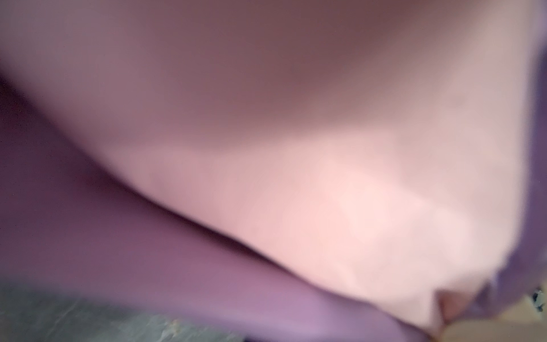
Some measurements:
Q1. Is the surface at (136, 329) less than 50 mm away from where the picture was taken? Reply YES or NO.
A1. NO

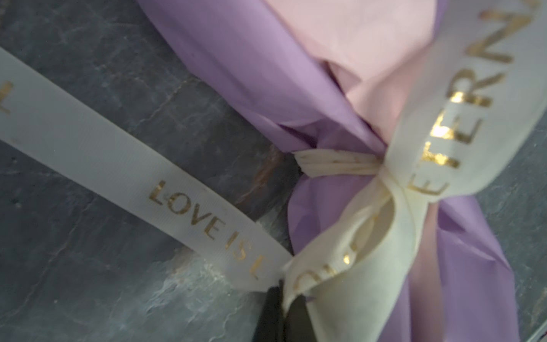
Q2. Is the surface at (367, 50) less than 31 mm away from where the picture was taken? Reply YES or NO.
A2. NO

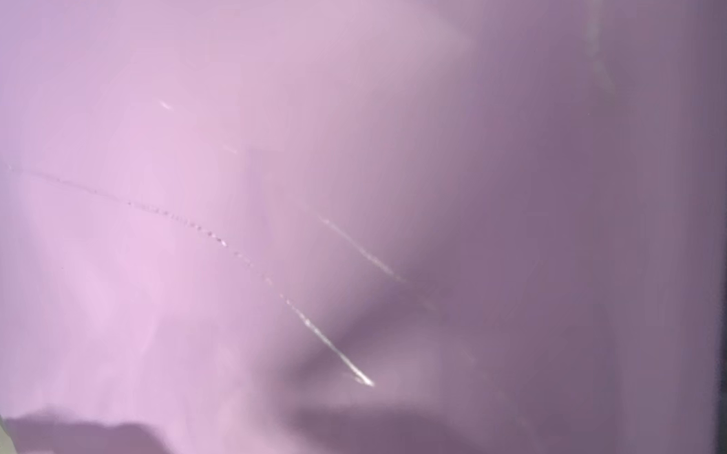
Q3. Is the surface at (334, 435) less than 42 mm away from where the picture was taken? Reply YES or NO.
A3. NO

